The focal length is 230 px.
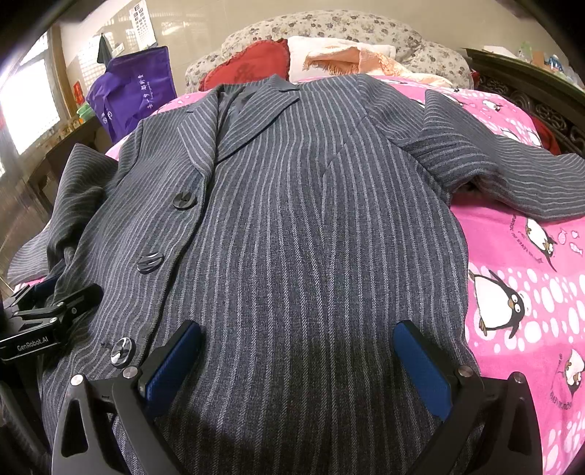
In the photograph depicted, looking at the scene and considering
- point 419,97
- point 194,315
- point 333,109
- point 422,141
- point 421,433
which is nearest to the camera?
point 421,433

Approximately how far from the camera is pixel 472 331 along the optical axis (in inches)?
3.71

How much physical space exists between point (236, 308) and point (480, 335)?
0.458ft

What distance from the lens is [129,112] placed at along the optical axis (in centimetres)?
45.9

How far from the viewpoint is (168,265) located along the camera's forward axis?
128 mm

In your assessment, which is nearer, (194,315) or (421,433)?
(421,433)

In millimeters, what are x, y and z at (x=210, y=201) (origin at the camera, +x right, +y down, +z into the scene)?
(-64, -44, 162)

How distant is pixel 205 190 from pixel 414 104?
23.6cm

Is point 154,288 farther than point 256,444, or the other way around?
point 154,288

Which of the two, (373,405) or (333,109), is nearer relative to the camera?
(373,405)

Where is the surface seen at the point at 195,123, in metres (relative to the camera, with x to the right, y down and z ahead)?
(-0.133, -0.183, 0.243)

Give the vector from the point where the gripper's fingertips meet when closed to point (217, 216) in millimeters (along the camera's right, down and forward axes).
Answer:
(-55, -66, 21)

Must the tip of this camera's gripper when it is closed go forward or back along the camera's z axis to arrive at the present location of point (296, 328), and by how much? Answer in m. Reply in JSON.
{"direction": "back", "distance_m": 0.027}

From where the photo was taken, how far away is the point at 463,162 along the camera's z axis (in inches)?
4.57

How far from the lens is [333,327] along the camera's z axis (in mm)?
101

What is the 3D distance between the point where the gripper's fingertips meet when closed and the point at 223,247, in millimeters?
62

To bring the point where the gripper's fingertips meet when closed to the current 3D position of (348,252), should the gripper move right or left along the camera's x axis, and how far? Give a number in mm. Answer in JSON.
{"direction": "right", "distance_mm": 29}

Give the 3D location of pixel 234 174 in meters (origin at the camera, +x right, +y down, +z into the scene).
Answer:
(-0.051, -0.072, 0.180)

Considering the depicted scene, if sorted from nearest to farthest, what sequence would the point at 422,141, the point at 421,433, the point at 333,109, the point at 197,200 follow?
the point at 421,433, the point at 422,141, the point at 197,200, the point at 333,109

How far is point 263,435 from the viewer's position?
0.074 metres

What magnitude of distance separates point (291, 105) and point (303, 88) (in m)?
0.060

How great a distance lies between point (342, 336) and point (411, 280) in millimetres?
47

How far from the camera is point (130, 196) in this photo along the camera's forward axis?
20.3 centimetres

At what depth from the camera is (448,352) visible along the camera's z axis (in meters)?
0.084

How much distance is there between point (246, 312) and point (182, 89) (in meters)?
1.253

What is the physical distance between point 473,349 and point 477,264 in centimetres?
6.3

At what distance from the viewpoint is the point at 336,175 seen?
0.154 m
